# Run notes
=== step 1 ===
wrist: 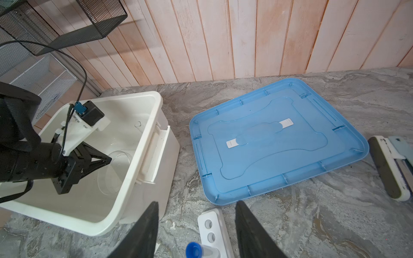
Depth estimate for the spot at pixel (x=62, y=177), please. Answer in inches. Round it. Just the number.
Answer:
10
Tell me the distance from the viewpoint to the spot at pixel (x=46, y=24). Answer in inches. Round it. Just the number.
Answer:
19
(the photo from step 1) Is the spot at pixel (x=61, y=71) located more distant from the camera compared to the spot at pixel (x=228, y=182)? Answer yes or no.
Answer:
yes
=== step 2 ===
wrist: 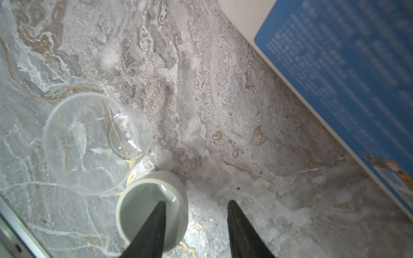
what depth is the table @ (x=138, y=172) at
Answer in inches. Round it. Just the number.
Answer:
5
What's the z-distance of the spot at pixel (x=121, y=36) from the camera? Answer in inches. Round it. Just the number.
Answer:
5
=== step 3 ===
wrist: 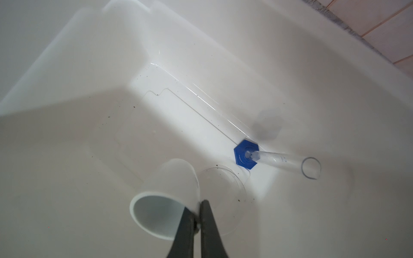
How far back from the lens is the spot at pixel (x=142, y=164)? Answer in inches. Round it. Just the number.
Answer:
9
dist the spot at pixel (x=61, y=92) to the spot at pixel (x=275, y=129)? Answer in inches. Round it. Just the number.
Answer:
10
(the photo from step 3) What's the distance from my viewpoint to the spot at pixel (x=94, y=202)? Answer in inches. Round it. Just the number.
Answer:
9
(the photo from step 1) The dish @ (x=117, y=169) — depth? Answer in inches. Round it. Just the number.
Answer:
17
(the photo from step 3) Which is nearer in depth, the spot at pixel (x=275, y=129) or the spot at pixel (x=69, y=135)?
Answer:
spot at pixel (x=275, y=129)
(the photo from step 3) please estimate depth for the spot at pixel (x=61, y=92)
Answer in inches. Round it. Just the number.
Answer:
6
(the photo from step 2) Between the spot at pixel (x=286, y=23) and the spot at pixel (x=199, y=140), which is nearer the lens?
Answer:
spot at pixel (x=286, y=23)
